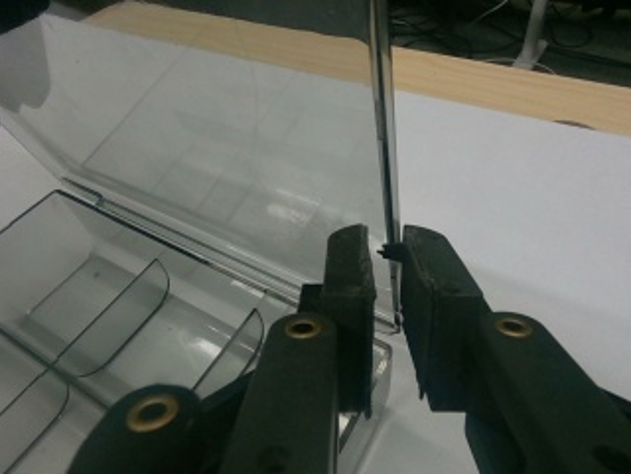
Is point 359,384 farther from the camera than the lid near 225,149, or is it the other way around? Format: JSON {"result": "lid near 225,149"}
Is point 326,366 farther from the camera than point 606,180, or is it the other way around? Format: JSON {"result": "point 606,180"}
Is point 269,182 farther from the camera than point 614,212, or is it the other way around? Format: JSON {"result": "point 614,212"}
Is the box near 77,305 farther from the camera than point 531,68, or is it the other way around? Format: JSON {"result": "point 531,68"}
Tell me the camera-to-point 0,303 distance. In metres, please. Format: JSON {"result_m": 0.213}
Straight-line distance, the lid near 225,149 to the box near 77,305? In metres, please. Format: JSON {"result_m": 0.158}
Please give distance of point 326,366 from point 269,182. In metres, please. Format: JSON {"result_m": 0.066}
